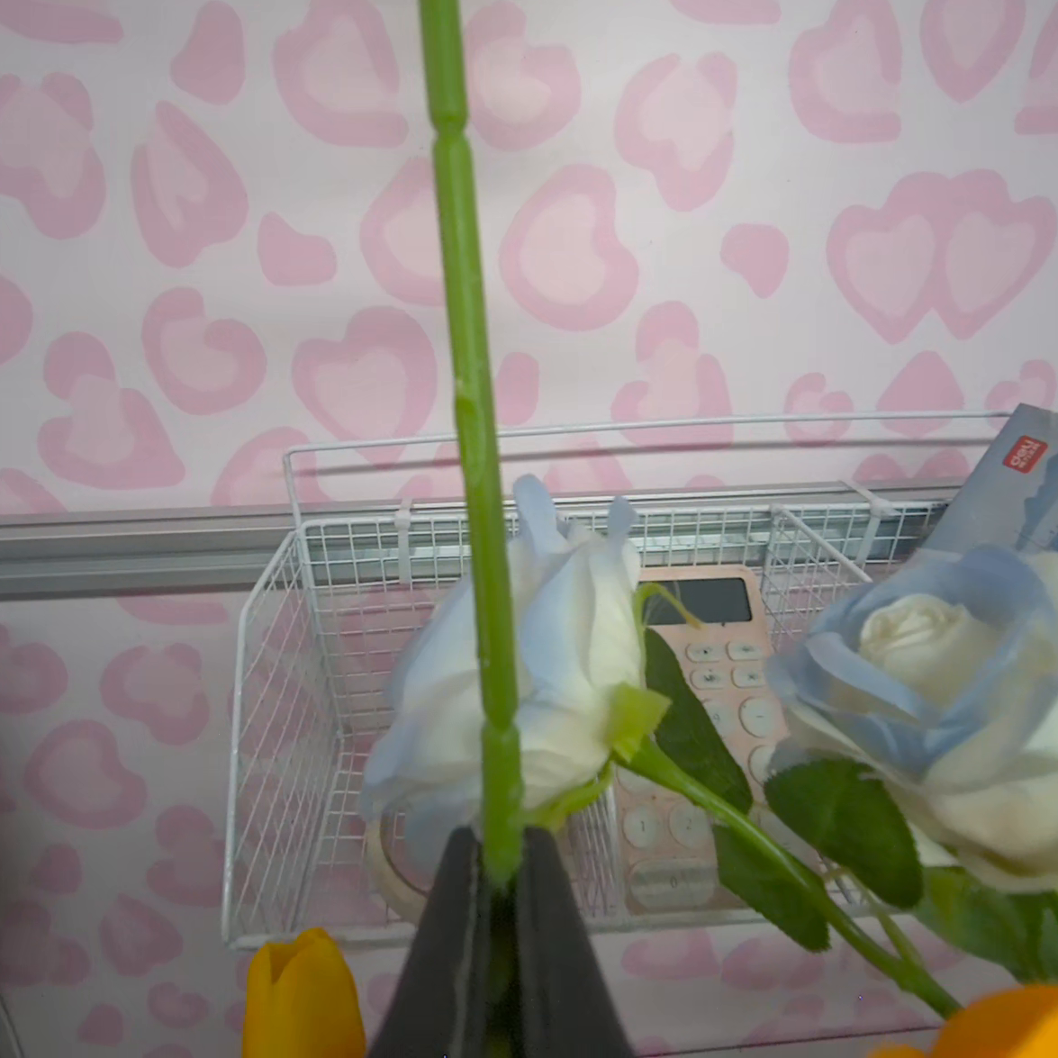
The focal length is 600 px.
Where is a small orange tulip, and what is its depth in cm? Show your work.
Pixel: (301, 992)
Edges: (246, 993), (356, 993)
Span in pixels = 356 − 246 = 110 px
Actual span ≈ 3.0 cm
Depth = focal length × actual span ÷ span in pixels = 600 × 3.0 ÷ 110 = 16.4 cm
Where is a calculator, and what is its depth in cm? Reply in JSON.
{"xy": [721, 650], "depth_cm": 27.9}
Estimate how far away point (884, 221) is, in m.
0.31
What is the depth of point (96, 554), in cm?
29.8
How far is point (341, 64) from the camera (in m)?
0.27
